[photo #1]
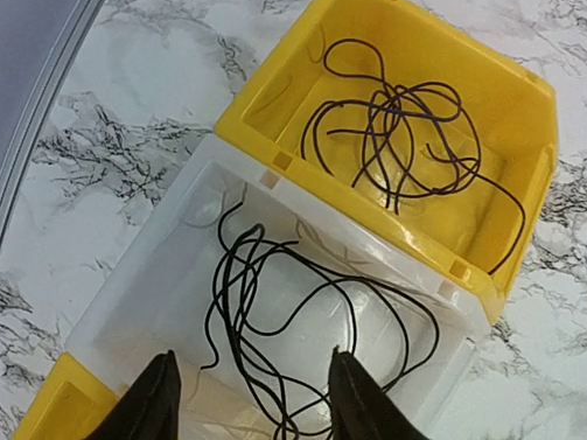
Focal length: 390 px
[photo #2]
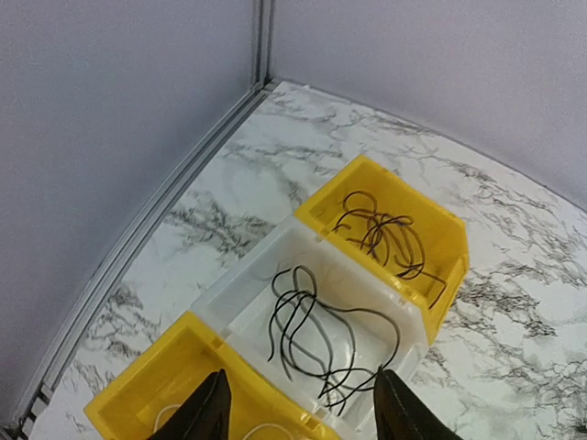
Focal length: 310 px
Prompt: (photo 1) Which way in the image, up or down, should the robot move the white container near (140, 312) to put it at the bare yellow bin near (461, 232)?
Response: up

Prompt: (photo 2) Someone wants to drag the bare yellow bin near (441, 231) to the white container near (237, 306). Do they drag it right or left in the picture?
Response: left

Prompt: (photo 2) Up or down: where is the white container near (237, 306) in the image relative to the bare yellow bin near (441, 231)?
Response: down

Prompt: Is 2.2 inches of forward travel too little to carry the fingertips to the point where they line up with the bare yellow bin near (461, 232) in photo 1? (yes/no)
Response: yes

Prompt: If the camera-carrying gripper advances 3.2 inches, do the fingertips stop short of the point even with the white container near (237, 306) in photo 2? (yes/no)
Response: yes

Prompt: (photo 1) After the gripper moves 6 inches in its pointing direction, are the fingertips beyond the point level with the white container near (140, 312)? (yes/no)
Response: yes

